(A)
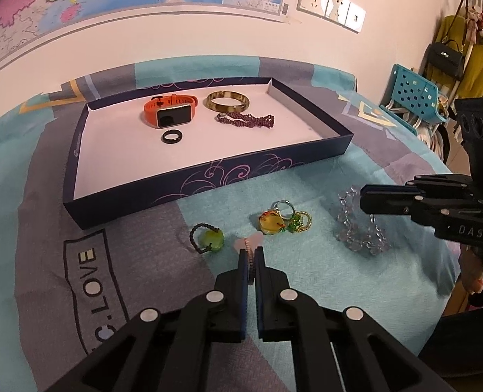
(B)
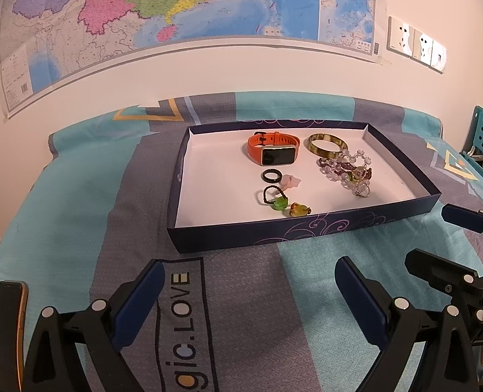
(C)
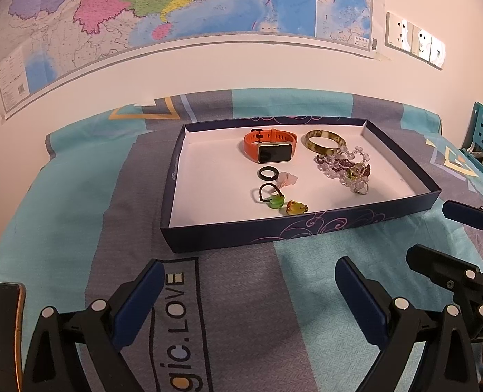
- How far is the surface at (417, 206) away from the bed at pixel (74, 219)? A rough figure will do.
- 392 millimetres
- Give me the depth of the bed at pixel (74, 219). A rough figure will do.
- 193 millimetres
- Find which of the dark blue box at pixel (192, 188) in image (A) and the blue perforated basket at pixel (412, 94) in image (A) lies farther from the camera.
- The blue perforated basket
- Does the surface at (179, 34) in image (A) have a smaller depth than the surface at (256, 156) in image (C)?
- No
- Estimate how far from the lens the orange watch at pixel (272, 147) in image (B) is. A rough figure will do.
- 243 millimetres
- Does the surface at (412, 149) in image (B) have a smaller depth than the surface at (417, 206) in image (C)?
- No
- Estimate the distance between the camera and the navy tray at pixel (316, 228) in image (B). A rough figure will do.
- 169 millimetres
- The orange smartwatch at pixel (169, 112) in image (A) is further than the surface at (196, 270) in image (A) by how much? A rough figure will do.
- 86 millimetres
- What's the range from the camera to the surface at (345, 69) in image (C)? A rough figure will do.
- 347 millimetres
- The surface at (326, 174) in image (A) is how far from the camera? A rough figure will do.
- 217 millimetres
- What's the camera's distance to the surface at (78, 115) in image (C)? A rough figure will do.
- 334 millimetres
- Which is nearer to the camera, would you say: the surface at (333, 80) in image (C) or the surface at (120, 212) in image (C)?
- The surface at (120, 212) in image (C)
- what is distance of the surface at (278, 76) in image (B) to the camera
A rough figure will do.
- 358 millimetres
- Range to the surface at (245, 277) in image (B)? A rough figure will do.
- 154 millimetres
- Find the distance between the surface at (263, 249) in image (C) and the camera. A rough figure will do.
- 169 millimetres
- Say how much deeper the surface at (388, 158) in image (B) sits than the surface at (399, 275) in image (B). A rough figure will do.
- 126 millimetres
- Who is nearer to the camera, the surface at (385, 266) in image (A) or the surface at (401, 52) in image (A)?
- The surface at (385, 266) in image (A)
